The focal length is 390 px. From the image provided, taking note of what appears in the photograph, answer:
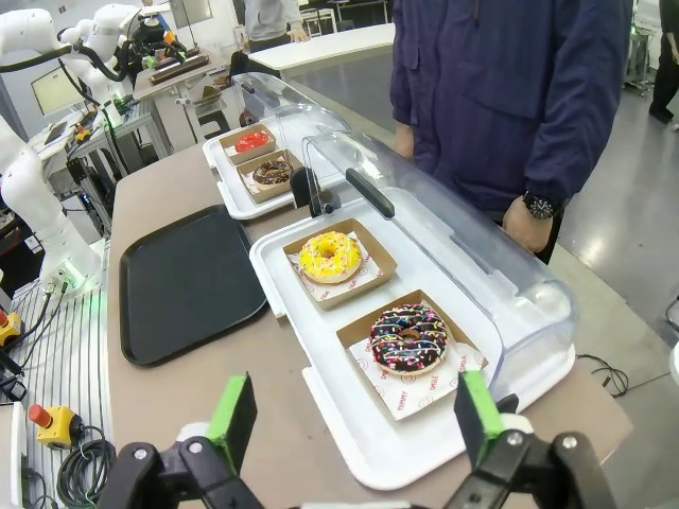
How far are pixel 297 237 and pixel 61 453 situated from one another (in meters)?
0.668

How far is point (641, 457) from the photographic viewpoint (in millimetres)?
876

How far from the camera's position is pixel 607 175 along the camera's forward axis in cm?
193.7

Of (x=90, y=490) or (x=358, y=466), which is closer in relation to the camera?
(x=358, y=466)

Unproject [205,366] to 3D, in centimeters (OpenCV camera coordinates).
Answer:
(-18.5, 14.4, 52.6)

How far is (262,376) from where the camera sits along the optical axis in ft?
1.609

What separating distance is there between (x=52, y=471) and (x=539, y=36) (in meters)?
1.125

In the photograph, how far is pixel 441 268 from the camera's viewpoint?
1.764 ft

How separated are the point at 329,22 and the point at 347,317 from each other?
14.916ft

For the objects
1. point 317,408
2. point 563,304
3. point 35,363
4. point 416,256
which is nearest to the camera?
point 563,304

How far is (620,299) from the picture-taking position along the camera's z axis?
1.336 m

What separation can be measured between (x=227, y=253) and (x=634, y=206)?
2.150 meters

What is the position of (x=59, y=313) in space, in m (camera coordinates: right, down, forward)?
(-0.864, 0.147, 1.004)

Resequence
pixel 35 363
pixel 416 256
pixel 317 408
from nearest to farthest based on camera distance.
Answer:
1. pixel 317 408
2. pixel 416 256
3. pixel 35 363

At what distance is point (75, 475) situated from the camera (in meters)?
0.555

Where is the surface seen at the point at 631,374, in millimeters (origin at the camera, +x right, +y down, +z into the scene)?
(1117, 405, 1103)

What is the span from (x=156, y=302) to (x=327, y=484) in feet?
1.540

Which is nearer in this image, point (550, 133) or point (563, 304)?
point (563, 304)

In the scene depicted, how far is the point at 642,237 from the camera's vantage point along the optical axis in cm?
152.9

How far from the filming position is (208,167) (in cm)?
103.5

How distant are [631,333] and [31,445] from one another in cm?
197.8

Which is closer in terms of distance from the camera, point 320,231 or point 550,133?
point 550,133

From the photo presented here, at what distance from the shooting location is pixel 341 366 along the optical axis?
1.546ft
